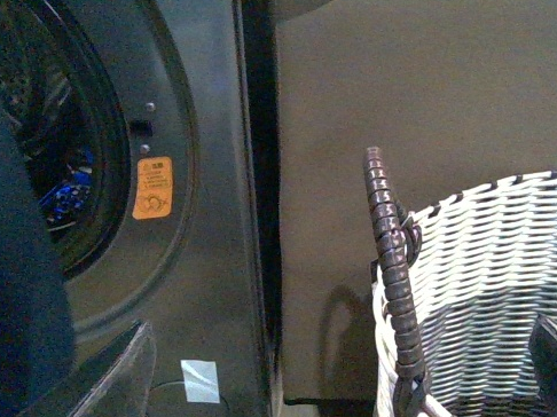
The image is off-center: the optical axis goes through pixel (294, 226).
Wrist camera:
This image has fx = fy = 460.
**Question:** pos of the basket handle relative to cam, x right, y down, z forward, in mm
**Answer:** (44, 2, 202)

